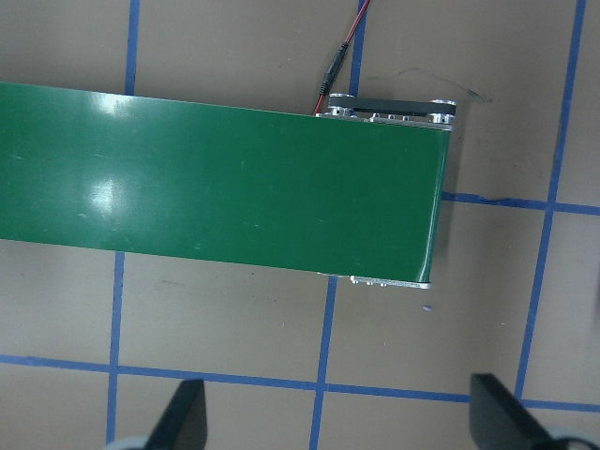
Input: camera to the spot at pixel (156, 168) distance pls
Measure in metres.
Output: About 0.408 metres.
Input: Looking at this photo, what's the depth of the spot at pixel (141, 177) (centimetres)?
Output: About 40.9 centimetres.
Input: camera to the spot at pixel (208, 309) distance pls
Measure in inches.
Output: About 19.5 inches.
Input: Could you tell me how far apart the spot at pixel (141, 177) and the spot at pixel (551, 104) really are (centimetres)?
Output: About 44.0 centimetres.
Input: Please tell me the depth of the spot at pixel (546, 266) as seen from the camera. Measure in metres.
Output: About 0.496 metres.
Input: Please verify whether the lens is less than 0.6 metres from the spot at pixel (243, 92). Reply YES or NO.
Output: YES.
